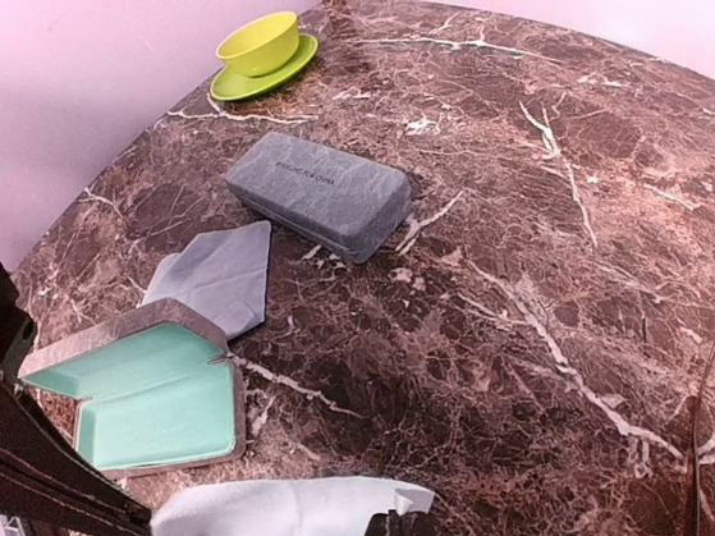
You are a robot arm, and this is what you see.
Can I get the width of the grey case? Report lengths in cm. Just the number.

7.0

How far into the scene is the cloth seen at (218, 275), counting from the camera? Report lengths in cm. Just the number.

33.4

